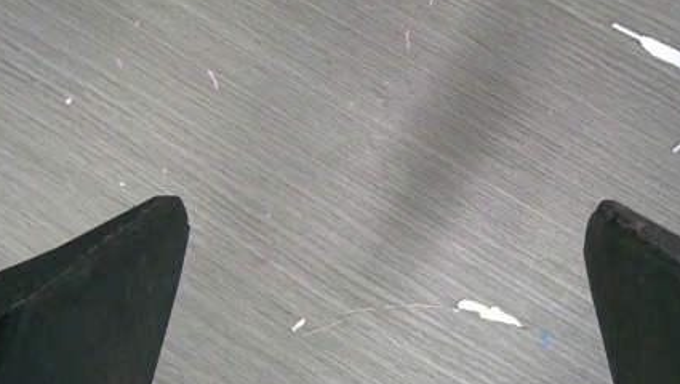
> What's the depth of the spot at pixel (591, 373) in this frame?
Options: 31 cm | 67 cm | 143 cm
31 cm
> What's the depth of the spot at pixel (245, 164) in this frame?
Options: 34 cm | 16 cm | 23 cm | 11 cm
34 cm
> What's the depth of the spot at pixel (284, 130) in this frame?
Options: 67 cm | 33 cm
33 cm
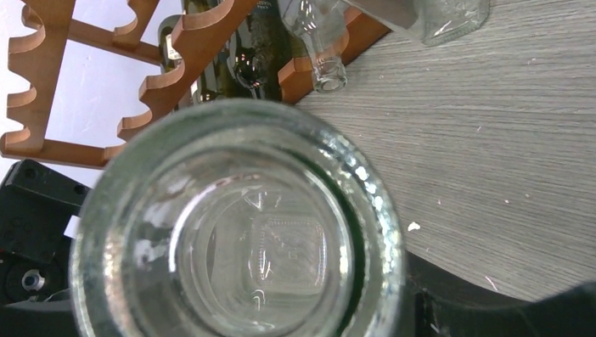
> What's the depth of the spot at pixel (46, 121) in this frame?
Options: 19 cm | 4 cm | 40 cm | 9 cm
40 cm
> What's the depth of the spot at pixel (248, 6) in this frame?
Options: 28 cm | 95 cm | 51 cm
28 cm
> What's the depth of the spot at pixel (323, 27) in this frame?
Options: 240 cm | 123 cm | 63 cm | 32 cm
32 cm
